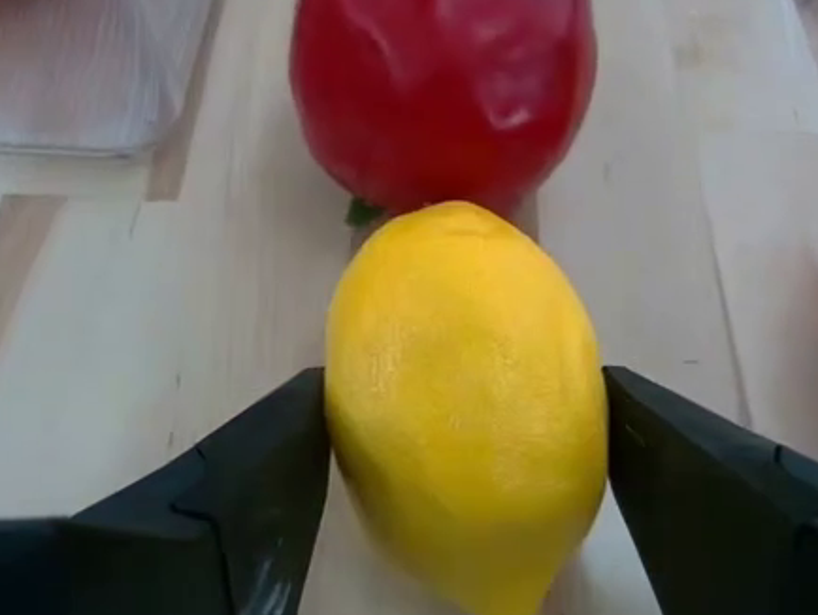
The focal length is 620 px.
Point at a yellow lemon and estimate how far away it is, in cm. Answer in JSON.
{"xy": [464, 389], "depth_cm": 8.6}
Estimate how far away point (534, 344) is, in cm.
8.8
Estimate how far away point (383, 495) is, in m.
0.090
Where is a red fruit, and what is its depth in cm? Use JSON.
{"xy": [443, 44], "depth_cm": 11.3}
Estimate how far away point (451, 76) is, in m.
0.114
